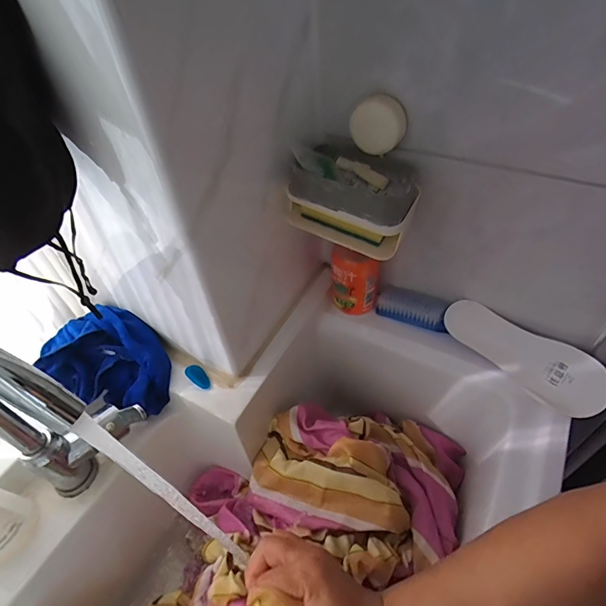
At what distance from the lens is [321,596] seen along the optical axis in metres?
0.301

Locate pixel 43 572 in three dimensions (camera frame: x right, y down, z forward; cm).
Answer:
(-27.1, 28.1, 42.6)

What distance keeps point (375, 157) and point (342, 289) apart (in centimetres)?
17.7

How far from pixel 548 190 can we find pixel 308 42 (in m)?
0.282

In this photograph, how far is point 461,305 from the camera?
53.2 cm

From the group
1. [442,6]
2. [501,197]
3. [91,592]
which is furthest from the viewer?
[91,592]

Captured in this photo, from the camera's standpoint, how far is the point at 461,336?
0.520 m

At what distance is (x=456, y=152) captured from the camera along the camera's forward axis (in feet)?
1.619

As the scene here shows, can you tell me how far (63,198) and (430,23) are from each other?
13.93 inches

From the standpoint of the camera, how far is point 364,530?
0.421 m

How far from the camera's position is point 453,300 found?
0.543 meters

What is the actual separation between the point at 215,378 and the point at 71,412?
0.260 metres

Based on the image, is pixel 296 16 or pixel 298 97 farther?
pixel 298 97

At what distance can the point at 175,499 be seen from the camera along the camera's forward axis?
31.3 cm

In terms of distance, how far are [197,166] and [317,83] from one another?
0.673 feet

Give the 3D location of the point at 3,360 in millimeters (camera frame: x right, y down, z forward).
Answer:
(-169, 32, 230)

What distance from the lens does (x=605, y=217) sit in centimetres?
37.9

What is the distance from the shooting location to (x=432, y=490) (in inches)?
18.65

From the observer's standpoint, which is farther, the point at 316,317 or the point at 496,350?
the point at 316,317

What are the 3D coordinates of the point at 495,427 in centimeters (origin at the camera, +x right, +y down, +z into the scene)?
(25.4, 16.5, 54.0)

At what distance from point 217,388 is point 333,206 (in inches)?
9.97

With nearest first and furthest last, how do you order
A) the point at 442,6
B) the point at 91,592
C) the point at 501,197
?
the point at 442,6
the point at 501,197
the point at 91,592
